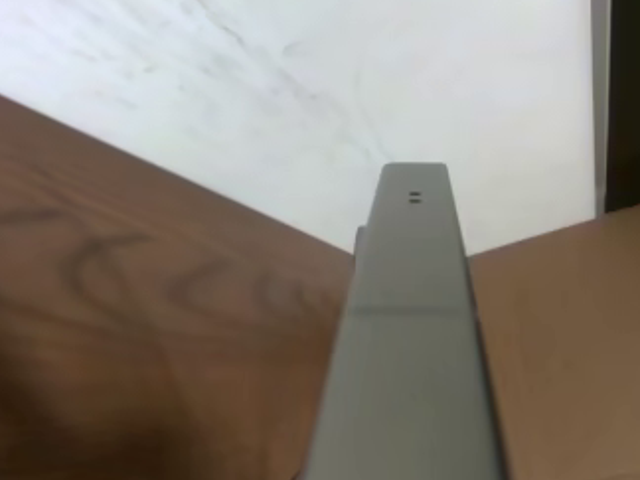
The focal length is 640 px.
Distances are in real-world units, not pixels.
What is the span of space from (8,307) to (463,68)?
0.345 metres

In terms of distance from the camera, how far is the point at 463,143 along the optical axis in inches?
24.92

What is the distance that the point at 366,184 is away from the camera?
693 mm

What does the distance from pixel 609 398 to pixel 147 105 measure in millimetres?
858

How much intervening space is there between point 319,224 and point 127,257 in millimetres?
337

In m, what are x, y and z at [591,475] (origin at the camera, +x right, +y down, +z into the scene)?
(0.439, 0.381, 0.971)

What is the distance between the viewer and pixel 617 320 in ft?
3.284

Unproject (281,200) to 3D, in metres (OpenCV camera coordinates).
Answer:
(-0.037, -0.041, 0.690)

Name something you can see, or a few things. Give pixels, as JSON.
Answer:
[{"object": "phone", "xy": [409, 427]}]

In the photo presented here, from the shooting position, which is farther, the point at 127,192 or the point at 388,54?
the point at 127,192

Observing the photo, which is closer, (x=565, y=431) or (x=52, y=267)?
(x=52, y=267)

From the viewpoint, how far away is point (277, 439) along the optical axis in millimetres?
593

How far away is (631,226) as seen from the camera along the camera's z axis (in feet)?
3.363

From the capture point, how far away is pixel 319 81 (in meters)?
0.472

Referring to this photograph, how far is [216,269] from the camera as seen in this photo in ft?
1.932

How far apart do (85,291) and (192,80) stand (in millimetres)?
152

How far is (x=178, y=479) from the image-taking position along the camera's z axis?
45.3 centimetres

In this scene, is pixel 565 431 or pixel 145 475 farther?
pixel 565 431
